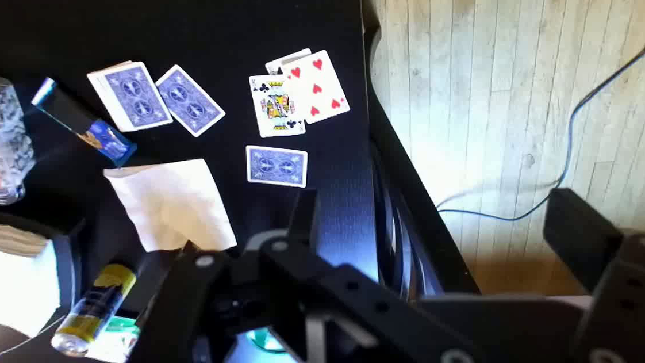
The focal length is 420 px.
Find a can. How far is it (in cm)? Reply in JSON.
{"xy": [91, 314], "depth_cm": 66.0}
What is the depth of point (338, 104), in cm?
56.8
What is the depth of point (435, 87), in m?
1.351
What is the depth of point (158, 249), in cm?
69.9
